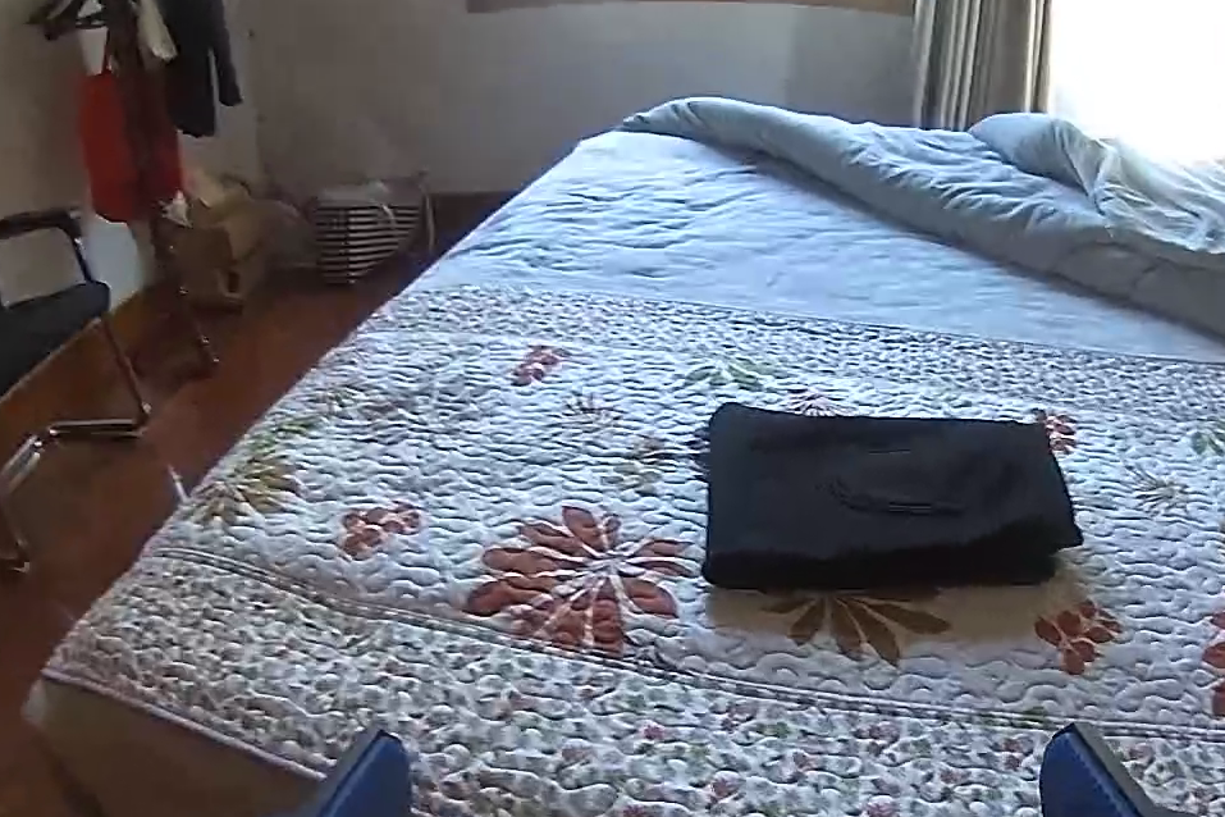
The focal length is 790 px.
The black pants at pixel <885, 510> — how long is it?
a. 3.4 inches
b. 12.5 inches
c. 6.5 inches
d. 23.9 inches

b

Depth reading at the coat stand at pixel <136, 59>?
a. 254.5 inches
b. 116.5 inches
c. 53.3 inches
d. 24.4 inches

c

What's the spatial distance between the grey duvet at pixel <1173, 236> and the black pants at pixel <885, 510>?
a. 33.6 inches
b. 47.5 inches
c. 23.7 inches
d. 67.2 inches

a

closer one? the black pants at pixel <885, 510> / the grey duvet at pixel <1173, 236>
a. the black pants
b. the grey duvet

a

